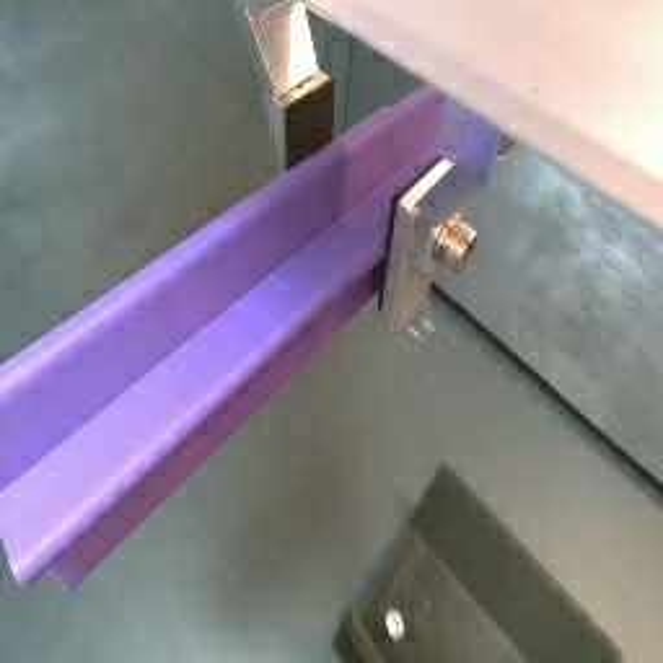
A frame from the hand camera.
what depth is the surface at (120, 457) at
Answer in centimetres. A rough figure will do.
9
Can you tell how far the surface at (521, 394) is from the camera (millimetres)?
334
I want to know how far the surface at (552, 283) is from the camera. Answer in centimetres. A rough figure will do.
33
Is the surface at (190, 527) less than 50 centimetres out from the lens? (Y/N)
Y.
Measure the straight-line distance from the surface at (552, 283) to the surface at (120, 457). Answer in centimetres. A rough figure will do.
34
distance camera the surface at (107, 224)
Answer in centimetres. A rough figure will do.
30
